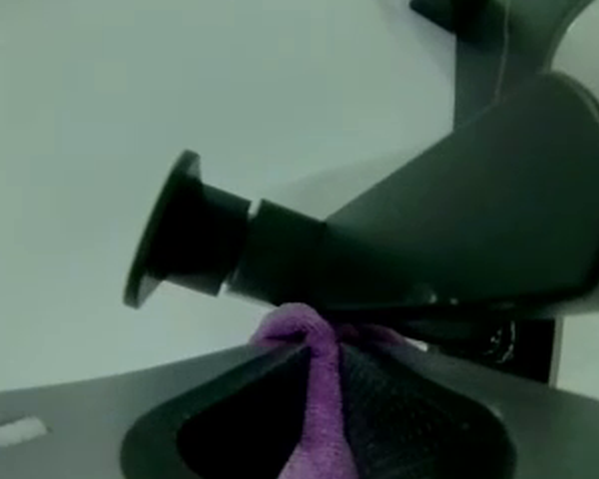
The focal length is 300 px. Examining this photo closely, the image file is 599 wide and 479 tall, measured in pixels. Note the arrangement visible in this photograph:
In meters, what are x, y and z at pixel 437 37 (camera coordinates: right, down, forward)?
(0.164, -0.239, 0.288)

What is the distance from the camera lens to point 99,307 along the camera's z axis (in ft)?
0.533

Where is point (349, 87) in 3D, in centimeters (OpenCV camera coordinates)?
(4.2, -13.0, 23.6)

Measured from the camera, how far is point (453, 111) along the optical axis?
0.273m

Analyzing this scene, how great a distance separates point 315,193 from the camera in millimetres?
213

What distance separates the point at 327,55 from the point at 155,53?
14.2cm

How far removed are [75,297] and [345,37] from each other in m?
0.295

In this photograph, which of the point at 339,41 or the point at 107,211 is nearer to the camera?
the point at 107,211

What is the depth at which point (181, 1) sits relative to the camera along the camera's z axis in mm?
193

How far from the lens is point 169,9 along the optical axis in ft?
0.622

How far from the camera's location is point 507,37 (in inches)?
8.18

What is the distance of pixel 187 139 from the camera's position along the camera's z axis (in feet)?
0.617

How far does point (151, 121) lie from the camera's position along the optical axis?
0.594 ft

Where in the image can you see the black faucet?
[469,213]

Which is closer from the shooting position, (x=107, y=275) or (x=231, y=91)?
(x=107, y=275)

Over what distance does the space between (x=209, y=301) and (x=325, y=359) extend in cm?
9.1

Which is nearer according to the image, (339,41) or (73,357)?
(73,357)

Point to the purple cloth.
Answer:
[313,445]

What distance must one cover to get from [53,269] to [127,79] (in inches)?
5.16
